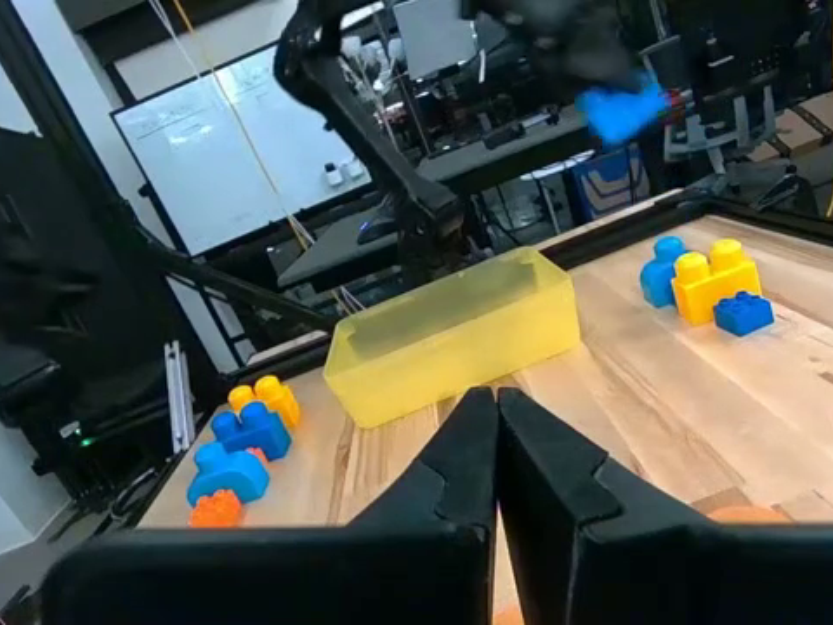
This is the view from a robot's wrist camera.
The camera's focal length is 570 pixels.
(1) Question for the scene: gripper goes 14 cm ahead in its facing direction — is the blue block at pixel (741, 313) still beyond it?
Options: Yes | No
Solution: Yes
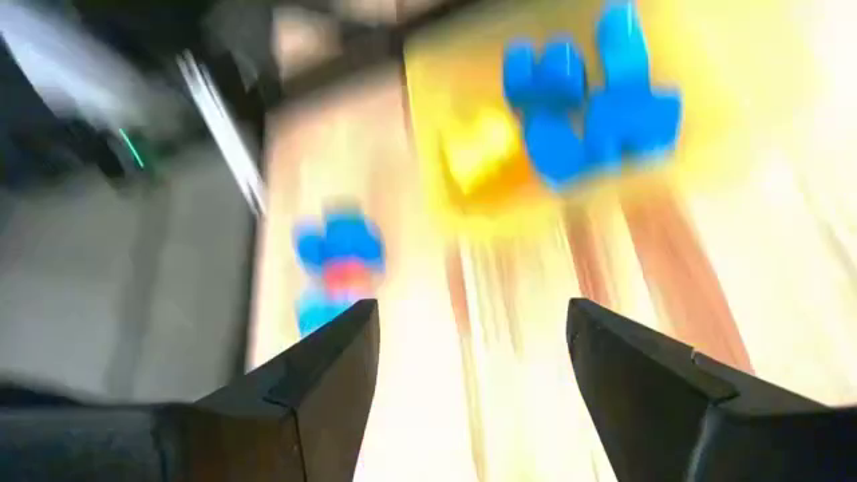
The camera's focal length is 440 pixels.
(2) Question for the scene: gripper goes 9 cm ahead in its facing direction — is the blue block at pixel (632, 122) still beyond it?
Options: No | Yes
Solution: Yes
